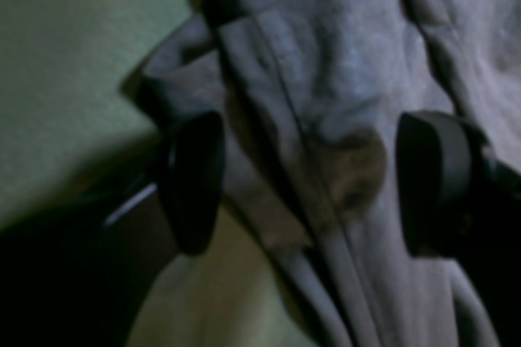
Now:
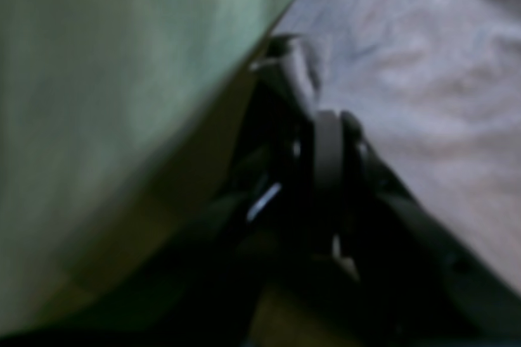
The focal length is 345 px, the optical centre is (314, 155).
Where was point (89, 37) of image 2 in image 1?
out of view
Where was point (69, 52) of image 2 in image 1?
out of view
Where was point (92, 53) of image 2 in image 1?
out of view
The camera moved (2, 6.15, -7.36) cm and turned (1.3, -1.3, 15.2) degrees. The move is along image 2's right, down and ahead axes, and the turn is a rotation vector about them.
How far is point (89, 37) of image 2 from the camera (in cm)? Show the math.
In image 1: out of view, so can't triangulate
Estimated depth ≈ 16.1 cm
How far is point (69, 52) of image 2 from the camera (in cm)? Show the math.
In image 1: out of view, so can't triangulate
Estimated depth ≈ 15.6 cm
